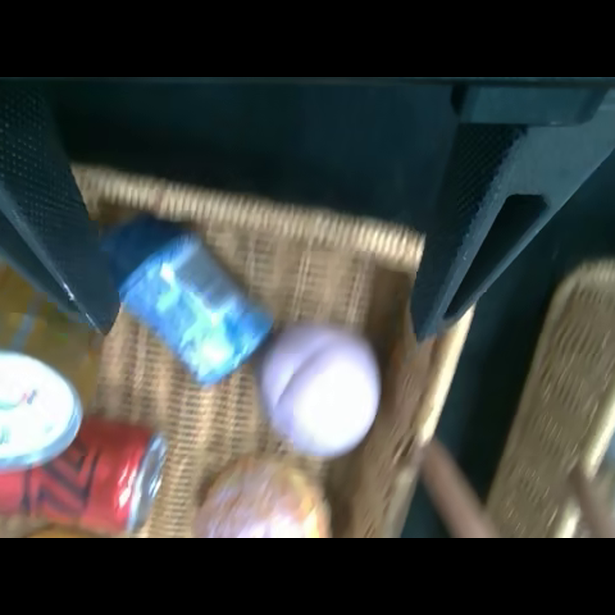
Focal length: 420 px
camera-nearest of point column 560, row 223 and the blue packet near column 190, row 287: the blue packet near column 190, row 287
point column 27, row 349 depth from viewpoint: 14.4cm
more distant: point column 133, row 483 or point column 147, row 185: point column 133, row 483
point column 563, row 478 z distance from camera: 21.4cm
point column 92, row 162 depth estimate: 22.1cm
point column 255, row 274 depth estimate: 23.4cm
